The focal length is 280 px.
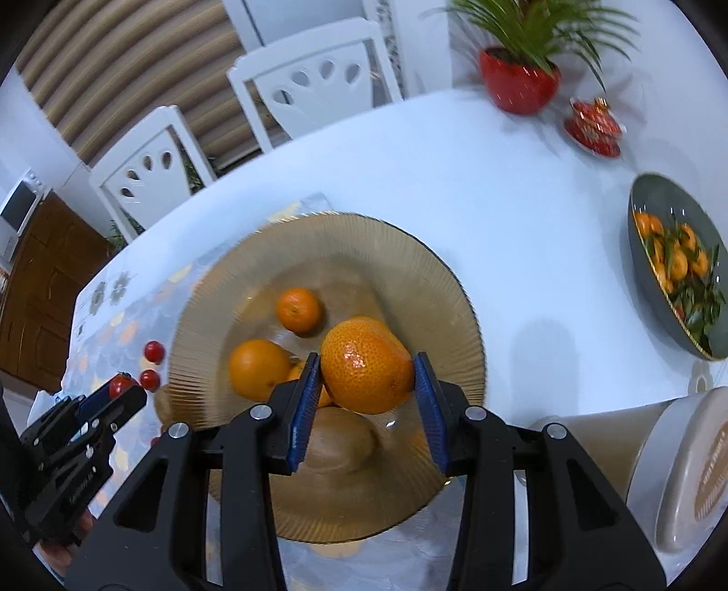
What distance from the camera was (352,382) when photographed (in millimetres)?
106

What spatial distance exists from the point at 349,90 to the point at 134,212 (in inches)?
26.71

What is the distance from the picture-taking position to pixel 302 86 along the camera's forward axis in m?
0.514

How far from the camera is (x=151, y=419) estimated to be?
266 millimetres

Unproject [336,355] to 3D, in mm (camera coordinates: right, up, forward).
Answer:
(-11, -25, 111)

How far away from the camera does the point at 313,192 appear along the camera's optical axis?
0.378 metres

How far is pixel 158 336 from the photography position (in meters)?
0.314

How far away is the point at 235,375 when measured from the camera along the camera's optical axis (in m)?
0.219

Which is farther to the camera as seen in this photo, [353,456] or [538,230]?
[538,230]

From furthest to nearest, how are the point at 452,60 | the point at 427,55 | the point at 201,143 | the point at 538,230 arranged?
the point at 201,143 → the point at 427,55 → the point at 452,60 → the point at 538,230

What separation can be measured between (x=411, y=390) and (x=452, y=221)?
248 millimetres

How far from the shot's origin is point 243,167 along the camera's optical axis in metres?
0.459

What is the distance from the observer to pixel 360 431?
0.191 metres

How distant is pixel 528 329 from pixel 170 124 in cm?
81.2

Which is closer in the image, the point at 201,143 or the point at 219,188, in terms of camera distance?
the point at 219,188

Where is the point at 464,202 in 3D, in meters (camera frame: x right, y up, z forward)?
(0.123, 0.111, 0.318)

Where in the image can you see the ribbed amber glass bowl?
(345,237)

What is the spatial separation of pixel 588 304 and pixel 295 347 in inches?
12.33
